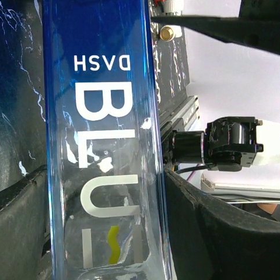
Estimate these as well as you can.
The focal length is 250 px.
Quick one: depth of the bottle at pixel (102, 117)?
1: 12.4 centimeters 2: 26.5 centimeters
1
Work out how far pixel (200, 142) is from the camera's viewpoint.
1: 10.1 centimeters 2: 46.8 centimeters 3: 21.7 centimeters 4: 100.7 centimeters
2
Range to pixel (8, 66)?
1: 16.7 centimeters 2: 9.6 centimeters
1
Can you measure pixel (87, 179) to the bottle at pixel (102, 117)?
1: 1.7 centimeters 2: 3.1 centimeters 3: 0.9 centimeters
2
Tell me the depth offset from pixel (31, 264) to pixel (158, 97).
1: 36.2 centimeters 2: 62.9 centimeters 3: 20.9 centimeters
1
